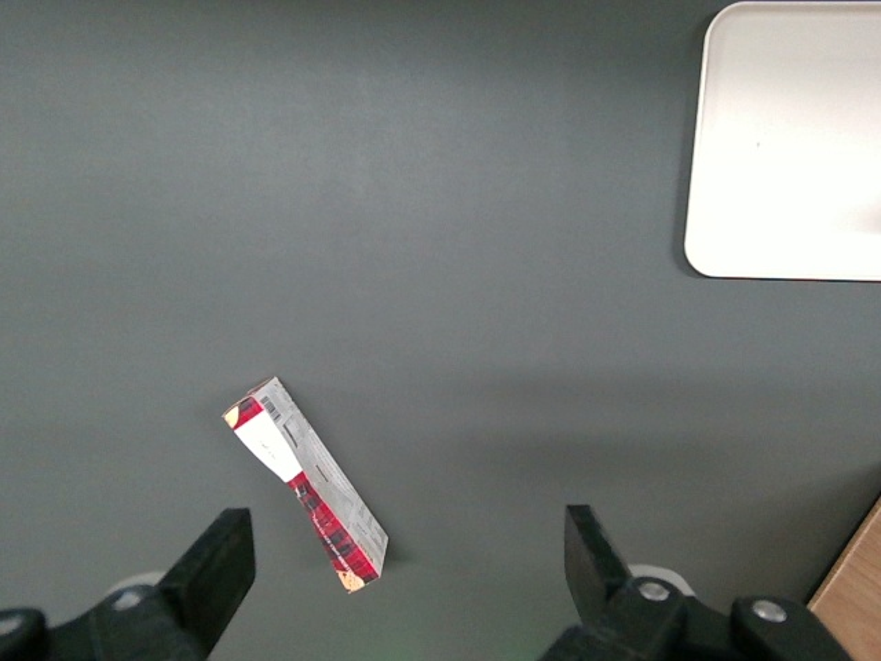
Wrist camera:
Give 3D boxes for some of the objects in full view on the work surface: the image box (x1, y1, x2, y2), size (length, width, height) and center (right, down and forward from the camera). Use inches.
- red and white box: [223, 377, 388, 592], [9.2, 1.9, 3.5], [-5.4, 6.4, 23.1] in

